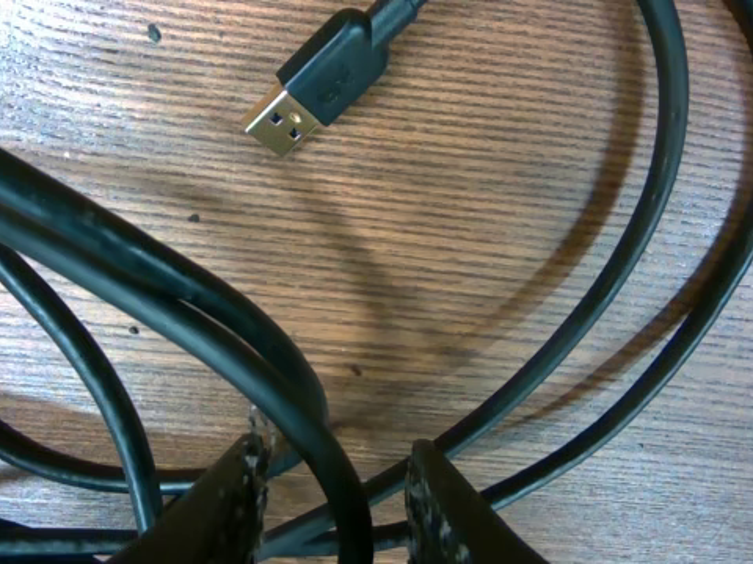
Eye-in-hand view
In the wrist camera view, aligning the jaws with the black USB plug located at (336,65) takes a move of 0 cm to the left and 7 cm up.
Relative to the camera, the black USB plug located at (336,65) sits at a depth of 10 cm.
